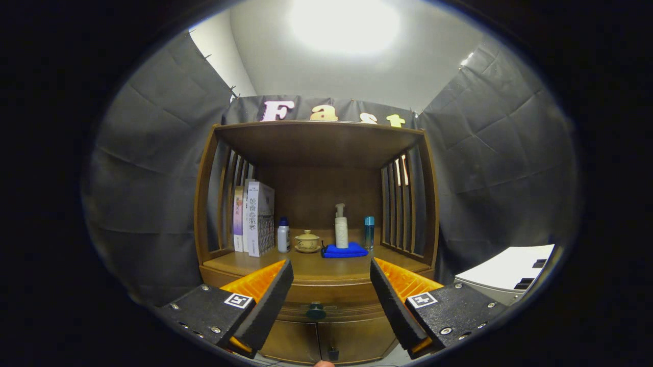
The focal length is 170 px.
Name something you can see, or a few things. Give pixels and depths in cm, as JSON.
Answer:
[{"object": "drawer", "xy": [326, 305], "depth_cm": 26.1}, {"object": "saucer", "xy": [307, 251], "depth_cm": 49.6}, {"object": "folded blue cloth", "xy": [344, 253], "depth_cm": 46.3}, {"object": "pump bottle", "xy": [341, 227], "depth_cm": 55.7}, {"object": "desk", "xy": [326, 267], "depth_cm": 37.3}, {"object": "wooden cabinet", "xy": [204, 214], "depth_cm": 30.1}]

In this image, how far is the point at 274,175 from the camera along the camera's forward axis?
657mm

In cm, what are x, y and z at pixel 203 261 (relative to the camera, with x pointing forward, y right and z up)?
(26.8, -29.6, -18.9)

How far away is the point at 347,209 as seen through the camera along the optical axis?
2.154ft

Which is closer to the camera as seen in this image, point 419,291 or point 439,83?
point 419,291

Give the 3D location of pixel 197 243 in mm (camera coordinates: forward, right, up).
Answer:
(263, -299, -137)

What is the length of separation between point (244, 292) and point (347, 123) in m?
0.39

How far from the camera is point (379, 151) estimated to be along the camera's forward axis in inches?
19.75

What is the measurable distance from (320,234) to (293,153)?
363 mm

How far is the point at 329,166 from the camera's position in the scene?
2.192ft

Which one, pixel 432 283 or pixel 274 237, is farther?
pixel 274 237

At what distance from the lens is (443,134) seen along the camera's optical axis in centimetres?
107.3

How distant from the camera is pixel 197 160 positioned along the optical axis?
2.679 feet

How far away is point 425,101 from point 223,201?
2.82 m

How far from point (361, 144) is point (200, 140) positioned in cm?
113.2

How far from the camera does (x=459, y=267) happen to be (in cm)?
75.7

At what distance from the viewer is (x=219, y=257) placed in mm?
338

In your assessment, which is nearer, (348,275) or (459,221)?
(348,275)
